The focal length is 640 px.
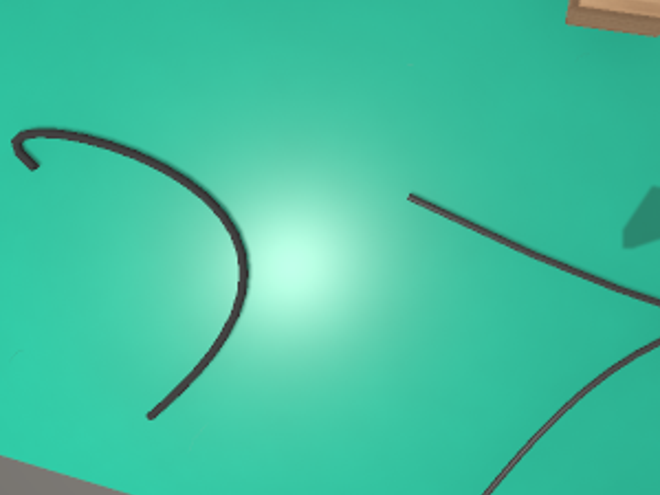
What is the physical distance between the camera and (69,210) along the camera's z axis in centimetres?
39.4

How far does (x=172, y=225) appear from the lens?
0.38 metres

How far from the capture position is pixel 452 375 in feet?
1.18

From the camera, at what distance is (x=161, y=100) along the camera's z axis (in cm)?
37.0

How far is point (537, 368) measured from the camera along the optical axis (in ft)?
1.14

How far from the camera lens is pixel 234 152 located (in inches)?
14.39

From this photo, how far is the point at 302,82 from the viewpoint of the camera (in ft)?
1.15
